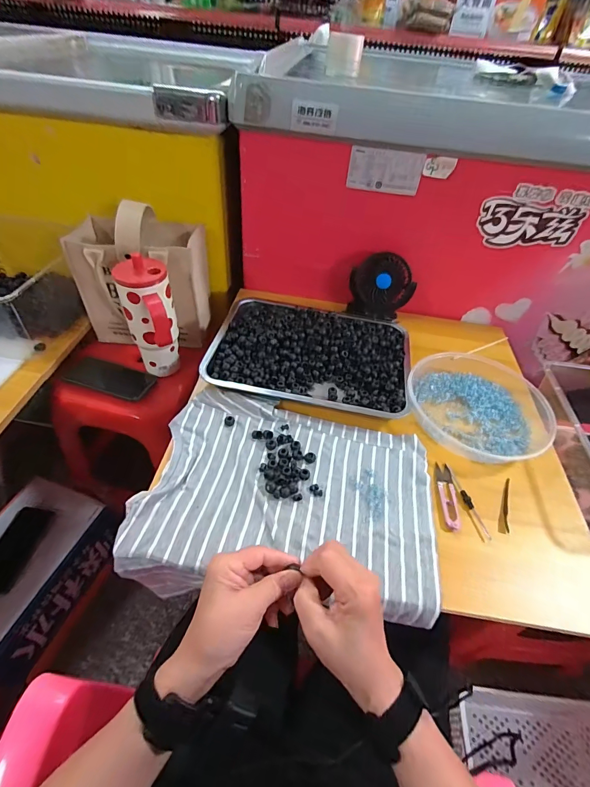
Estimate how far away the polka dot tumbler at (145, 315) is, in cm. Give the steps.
Opposite edges: (133, 253), (170, 375)
True span across the line of sight: about 23.0 cm
Span in pixels = sqrt((170 - 133)^2 + (375 - 253)^2) = 127 px
Focal length: about 370 px
Distance = focal length * true span / span in pixels = 370 * 23.0 / 127 = 67.0 cm
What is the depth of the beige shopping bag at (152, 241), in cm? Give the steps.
Opposite edges: (66, 263), (208, 263)
True span across the line of sight: about 28.7 cm
Span in pixels = 208 - 66 = 142 px
Distance = focal length * true span / span in pixels = 370 * 28.7 / 142 = 74.8 cm
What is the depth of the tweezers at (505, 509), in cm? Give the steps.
Opposite edges: (505, 479), (505, 533)
True span across the line of sight: about 7.6 cm
Span in pixels = 533 - 479 = 54 px
Distance = focal length * true span / span in pixels = 370 * 7.6 / 54 = 52.1 cm
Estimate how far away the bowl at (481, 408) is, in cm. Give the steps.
Opposite edges: (408, 377), (554, 442)
True span across the line of sight: about 27.3 cm
Span in pixels = sqrt((554 - 408)^2 + (442 - 377)^2) = 160 px
Distance = focal length * true span / span in pixels = 370 * 27.3 / 160 = 63.1 cm
